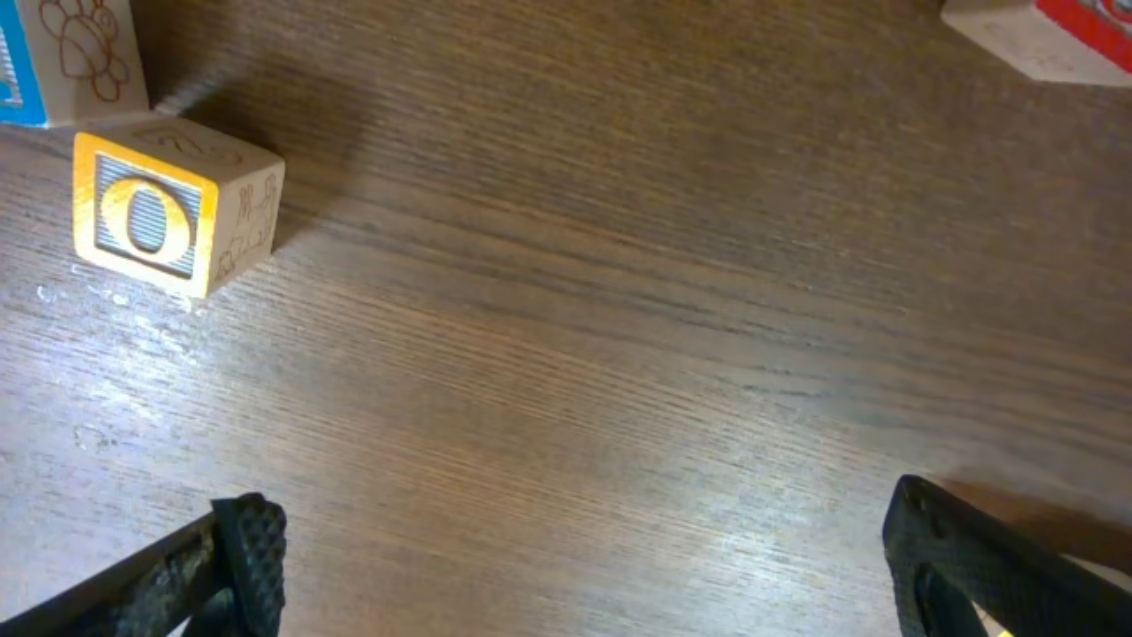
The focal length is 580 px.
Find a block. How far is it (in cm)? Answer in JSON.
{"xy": [179, 186], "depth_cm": 12.2}
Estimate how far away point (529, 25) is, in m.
0.132
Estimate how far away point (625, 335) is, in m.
0.166
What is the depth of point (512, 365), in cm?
17.2
